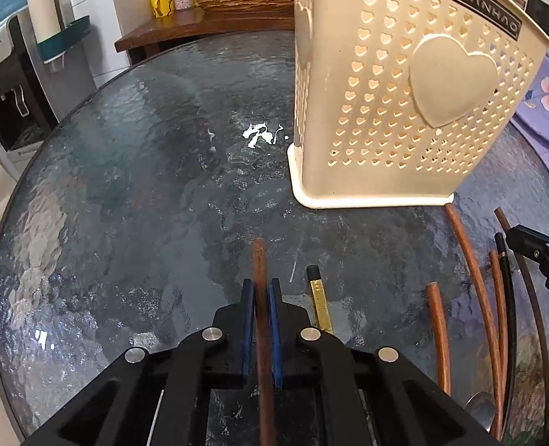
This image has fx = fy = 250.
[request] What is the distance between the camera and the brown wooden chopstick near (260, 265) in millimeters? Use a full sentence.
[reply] The brown wooden chopstick near (260, 265) appears at a camera distance of 134 millimetres.
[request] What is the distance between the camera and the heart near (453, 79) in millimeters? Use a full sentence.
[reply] The heart near (453, 79) appears at a camera distance of 77 millimetres.
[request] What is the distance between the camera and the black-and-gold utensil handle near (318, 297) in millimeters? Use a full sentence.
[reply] The black-and-gold utensil handle near (318, 297) appears at a camera distance of 124 millimetres.
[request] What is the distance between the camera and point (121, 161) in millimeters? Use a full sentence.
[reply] Point (121, 161) appears at a camera distance of 184 millimetres.
